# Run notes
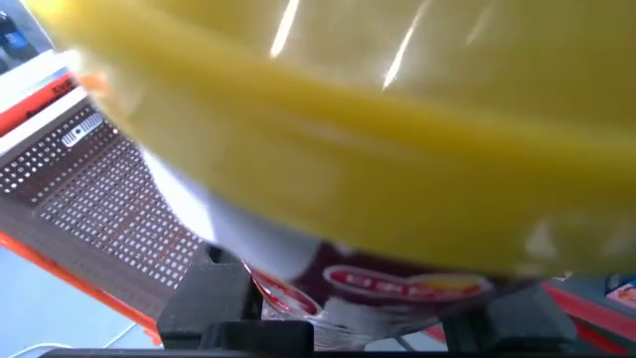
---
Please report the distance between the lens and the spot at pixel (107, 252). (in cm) 44.2cm
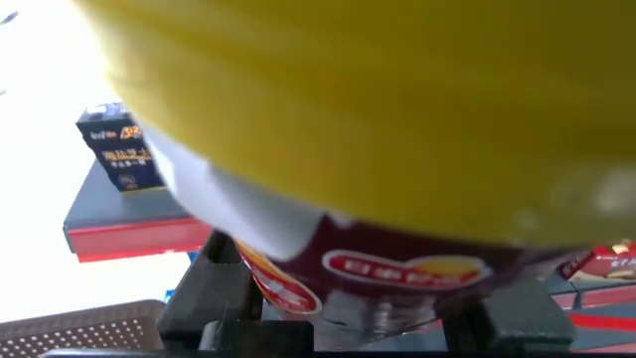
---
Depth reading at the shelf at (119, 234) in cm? 36.4cm
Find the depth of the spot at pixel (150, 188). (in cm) 39.0cm
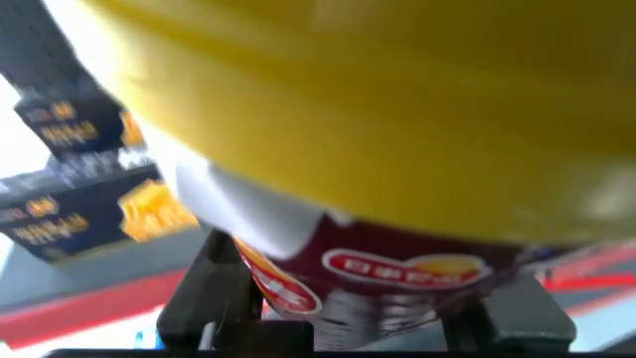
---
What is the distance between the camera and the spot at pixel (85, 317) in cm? 33.6cm
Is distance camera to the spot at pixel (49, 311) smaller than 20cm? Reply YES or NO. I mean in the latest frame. NO
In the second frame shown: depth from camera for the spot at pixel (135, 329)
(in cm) 34.2cm
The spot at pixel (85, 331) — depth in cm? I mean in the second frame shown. 33.8cm
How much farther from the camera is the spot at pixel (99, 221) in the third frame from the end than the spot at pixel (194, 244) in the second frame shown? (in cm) 9.0cm
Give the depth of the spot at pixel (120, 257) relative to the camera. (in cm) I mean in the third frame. 34.8cm
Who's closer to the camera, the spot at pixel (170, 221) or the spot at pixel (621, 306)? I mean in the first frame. The spot at pixel (170, 221)
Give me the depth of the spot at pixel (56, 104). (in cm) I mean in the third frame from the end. 51.1cm
